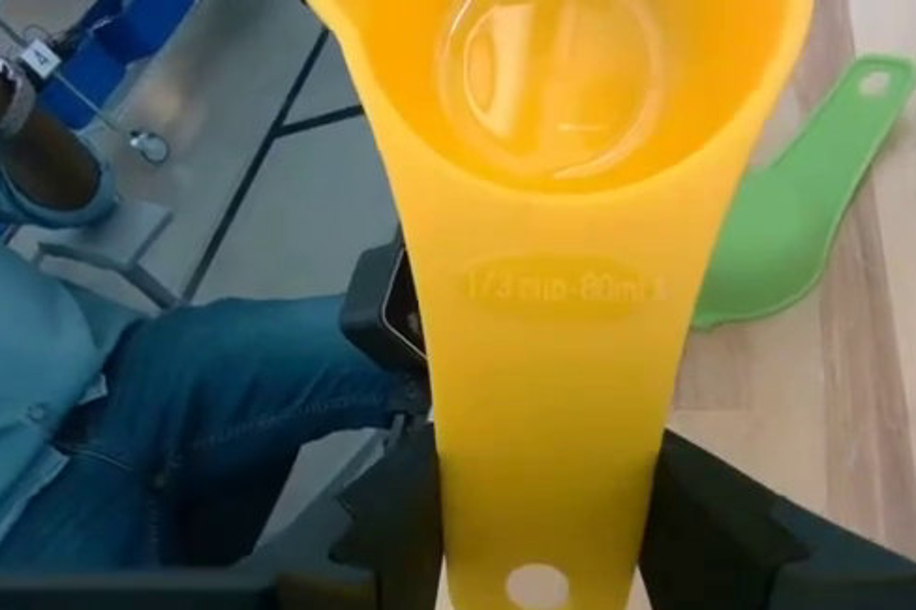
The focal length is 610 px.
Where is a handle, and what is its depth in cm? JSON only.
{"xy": [824, 160], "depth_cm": 24.5}
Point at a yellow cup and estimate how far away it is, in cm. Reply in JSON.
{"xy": [569, 111], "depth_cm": 7.7}
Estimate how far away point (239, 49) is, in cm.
302.3
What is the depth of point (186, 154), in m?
2.650
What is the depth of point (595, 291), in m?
0.072
